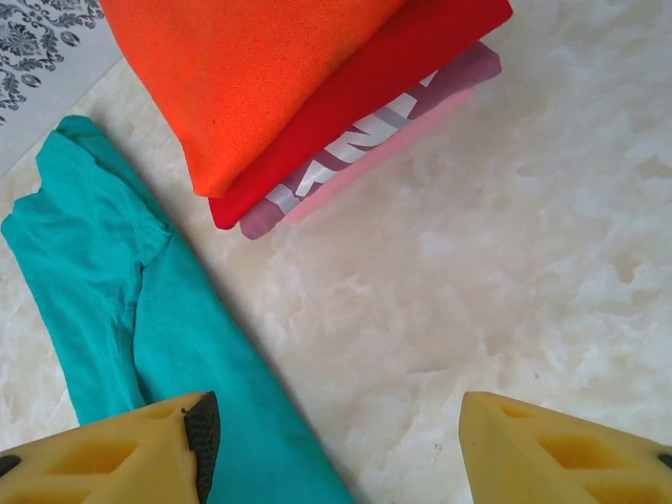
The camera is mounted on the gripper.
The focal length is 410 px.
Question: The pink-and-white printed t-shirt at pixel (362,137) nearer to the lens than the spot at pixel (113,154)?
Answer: yes

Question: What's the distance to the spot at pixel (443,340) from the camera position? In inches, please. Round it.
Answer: about 9 in

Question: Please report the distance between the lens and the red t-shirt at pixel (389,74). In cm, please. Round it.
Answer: about 20 cm

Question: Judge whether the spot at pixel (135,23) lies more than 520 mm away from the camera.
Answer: no

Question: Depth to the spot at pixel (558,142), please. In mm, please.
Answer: about 213 mm

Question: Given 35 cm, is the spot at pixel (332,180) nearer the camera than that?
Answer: yes

